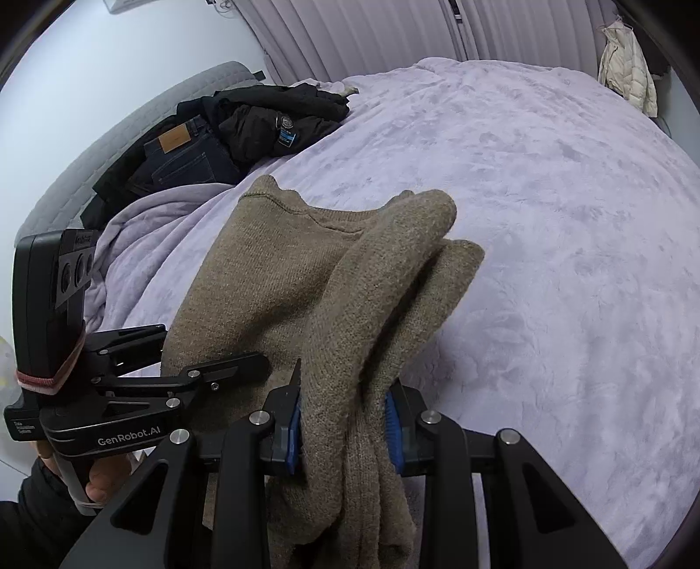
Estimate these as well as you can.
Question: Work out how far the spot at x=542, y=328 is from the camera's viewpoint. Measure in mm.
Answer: approx. 178 millimetres

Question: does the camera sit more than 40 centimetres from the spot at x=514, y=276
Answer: no

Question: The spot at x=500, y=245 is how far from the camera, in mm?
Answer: approx. 246 millimetres

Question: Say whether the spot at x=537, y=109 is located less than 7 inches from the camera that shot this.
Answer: no

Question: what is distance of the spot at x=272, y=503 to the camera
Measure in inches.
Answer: approx. 3.2 inches

